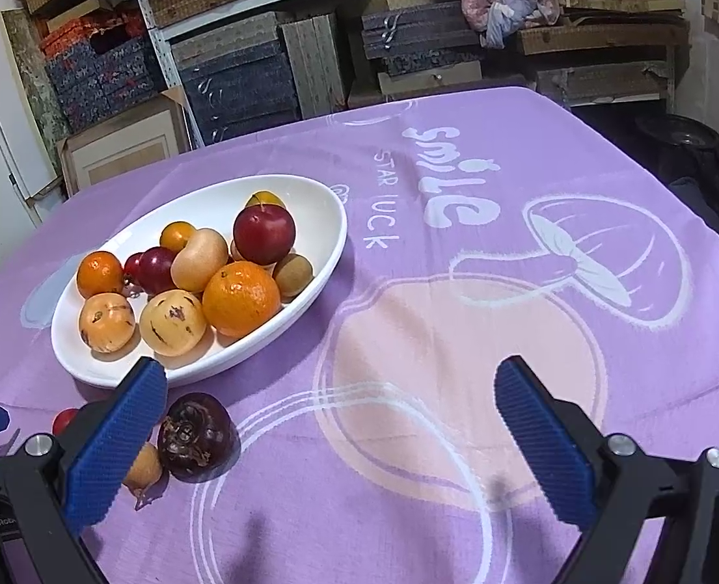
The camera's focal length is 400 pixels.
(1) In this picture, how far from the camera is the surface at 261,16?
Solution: 106.8 cm.
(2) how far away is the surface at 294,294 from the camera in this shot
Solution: 25.6 cm.
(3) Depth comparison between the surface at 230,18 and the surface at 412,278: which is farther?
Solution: The surface at 230,18.
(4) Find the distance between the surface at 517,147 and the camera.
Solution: 40.2 cm.
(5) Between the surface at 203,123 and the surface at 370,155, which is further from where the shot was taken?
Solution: The surface at 203,123.
